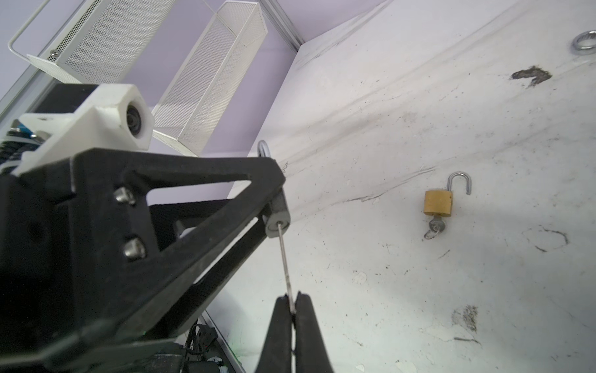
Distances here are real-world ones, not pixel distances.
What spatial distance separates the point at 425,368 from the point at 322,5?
2.357 feet

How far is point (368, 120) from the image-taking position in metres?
0.370

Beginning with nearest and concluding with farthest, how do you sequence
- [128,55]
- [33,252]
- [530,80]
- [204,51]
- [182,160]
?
[33,252] < [182,160] < [530,80] < [128,55] < [204,51]

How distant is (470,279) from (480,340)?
0.143 feet

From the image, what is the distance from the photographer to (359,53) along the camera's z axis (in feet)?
1.534

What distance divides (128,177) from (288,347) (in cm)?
8.1

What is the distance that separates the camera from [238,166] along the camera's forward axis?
10.3 centimetres

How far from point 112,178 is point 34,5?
531 millimetres

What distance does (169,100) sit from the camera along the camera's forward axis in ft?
1.580

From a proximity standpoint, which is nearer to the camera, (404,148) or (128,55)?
(404,148)

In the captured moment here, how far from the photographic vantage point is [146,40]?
0.388 meters

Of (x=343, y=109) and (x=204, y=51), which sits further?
(x=204, y=51)

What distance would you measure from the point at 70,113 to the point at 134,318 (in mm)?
115

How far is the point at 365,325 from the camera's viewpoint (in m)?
0.246

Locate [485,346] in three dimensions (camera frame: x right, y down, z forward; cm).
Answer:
(14.9, 11.8, 18.5)

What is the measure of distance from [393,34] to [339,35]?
181 millimetres

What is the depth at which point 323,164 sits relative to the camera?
396 millimetres

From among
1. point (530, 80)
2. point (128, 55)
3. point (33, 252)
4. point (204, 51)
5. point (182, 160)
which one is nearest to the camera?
point (33, 252)

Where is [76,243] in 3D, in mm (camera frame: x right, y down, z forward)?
(-68, 16, 66)

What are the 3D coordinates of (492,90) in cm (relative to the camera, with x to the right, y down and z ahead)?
(22.7, -10.5, 26.4)

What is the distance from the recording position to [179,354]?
0.882ft

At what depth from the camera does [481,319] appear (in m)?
0.193

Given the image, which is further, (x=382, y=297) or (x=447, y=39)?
(x=447, y=39)
